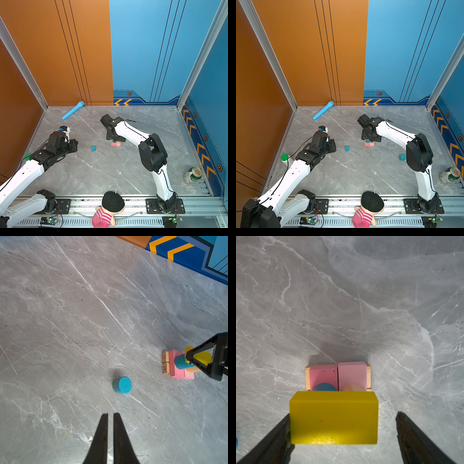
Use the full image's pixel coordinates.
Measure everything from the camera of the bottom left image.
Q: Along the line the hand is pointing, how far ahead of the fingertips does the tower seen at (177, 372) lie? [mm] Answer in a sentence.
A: The approach-axis offset between the TCP and the tower seen at (177, 372) is 174 mm.
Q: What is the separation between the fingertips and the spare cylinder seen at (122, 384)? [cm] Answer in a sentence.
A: The distance separating the spare cylinder seen at (122, 384) from the fingertips is 14.4 cm.
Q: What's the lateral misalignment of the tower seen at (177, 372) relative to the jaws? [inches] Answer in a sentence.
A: The side offset from the fingertips to the tower seen at (177, 372) works out to 6.1 in to the right.
